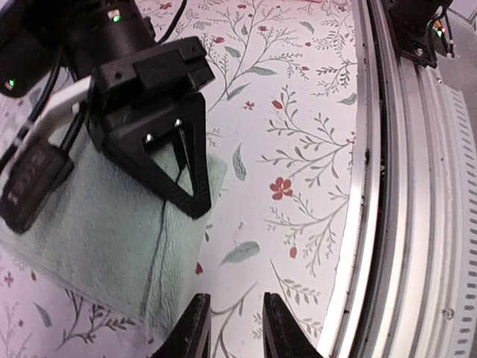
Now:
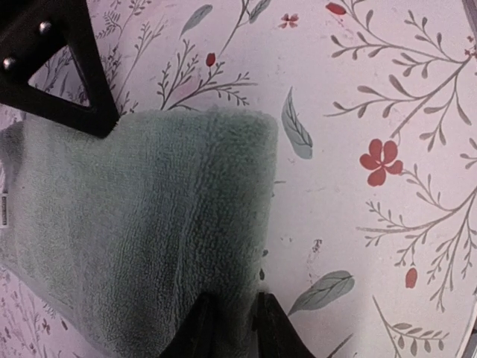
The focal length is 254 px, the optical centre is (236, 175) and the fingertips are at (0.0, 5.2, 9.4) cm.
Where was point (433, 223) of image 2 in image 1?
[307, 224]
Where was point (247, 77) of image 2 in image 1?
[218, 131]
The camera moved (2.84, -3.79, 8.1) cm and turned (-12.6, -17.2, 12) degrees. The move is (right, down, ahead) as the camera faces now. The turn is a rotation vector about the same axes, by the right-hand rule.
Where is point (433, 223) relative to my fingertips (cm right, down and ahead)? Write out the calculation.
Same point in image 1: (307, 224)
Lens distortion: too large to triangulate
Estimated depth ≈ 7.9 cm
Right of the camera ≈ 7.8 cm
Down from the camera ≈ 1.9 cm
Offset = (right, down, depth) - fingertips = (7.8, 1.9, 7.9) - (0.0, 5.2, 9.4) = (7.8, -3.3, -1.5) cm
Would the fingertips close on that exact spot? no
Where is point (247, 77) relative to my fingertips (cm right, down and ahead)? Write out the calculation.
Same point in image 1: (218, 131)
Lens distortion: small
Corrected for the turn = (218, 131) rotated by (12.6, 17.2, -12) degrees = (280, 66)
Disparity in x = 280 - 247 = 33 px
Pixels from centre = 280 - 236 = 44 px
Depth = (focal length · move right - pixels from centre · move ahead) / disparity = (254 · 2.84 - 44 · 8.1) / 33 = (721.36 - 356.4) / 33 = 364.96 / 33 = 11.1 cm
Right of the camera ≈ 0.5 cm
Down from the camera ≈ -4.5 cm
Offset = (right, down, depth) - fingertips = (0.5, -4.5, 11.1) - (0.0, 5.2, 9.4) = (0.5, -9.7, 1.7) cm
Would the fingertips close on that exact spot? no
